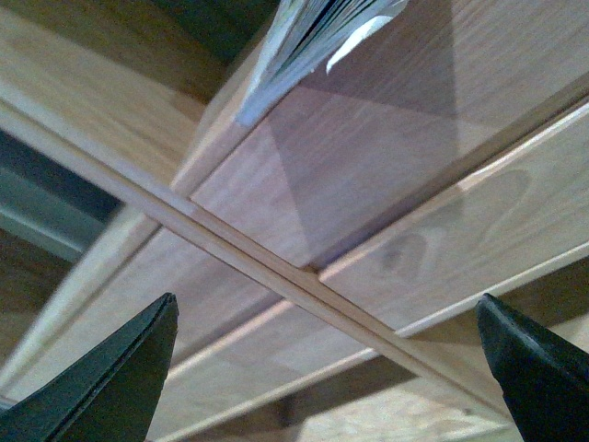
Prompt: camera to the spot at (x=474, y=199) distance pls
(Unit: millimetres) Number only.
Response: 301

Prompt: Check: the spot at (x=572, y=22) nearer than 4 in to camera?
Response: no

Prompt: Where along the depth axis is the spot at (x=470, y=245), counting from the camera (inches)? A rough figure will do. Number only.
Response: 13

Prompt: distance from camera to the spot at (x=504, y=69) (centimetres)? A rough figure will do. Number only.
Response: 23

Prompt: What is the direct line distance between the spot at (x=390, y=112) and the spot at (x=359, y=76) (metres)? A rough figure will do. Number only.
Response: 0.03

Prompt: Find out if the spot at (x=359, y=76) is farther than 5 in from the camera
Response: yes

